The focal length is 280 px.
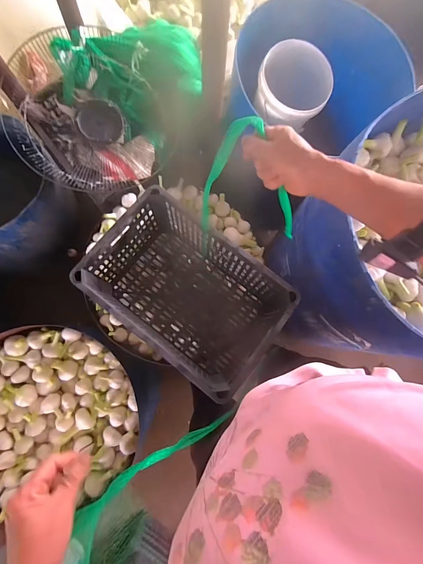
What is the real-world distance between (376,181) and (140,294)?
66.3cm

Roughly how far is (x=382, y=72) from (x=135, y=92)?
2.425 feet

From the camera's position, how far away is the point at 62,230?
1.15m

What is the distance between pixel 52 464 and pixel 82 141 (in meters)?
0.75

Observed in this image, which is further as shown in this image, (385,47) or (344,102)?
(344,102)

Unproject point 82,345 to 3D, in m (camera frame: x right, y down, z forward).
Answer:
(-0.425, 0.208, 0.913)

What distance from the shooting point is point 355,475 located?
0.537ft

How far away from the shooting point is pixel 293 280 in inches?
31.30

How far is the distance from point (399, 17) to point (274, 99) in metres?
0.73

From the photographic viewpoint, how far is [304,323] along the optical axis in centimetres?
89.1

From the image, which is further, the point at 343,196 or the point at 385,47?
the point at 385,47

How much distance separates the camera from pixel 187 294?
2.765 feet

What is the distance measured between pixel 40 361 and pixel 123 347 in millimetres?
299

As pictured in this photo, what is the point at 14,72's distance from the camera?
0.80 meters

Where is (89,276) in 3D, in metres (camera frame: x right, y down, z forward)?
(-0.289, -0.012, 0.655)

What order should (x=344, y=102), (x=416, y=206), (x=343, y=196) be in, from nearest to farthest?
(x=416, y=206)
(x=343, y=196)
(x=344, y=102)

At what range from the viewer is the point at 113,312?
609 millimetres

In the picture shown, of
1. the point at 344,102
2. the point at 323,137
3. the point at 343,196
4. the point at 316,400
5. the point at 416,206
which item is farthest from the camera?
the point at 323,137

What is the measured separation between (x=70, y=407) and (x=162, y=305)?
1.434ft

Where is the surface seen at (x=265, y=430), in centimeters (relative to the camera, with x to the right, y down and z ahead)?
(4.6, 12.5, 23.5)

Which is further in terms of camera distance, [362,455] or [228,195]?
[228,195]

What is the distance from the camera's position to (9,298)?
107.6 centimetres

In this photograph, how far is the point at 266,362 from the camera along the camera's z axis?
0.74 m
